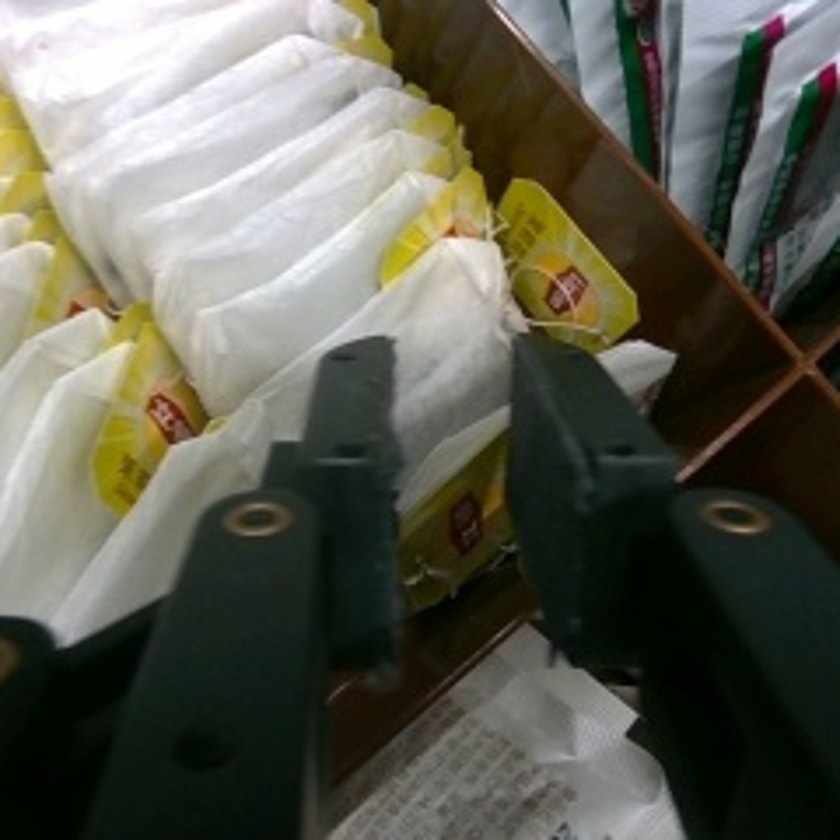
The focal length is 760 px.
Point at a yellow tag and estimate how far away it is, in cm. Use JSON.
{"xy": [155, 418], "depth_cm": 11.2}
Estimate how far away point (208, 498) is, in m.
0.108
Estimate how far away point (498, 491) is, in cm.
10.1
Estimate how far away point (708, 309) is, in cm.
11.3
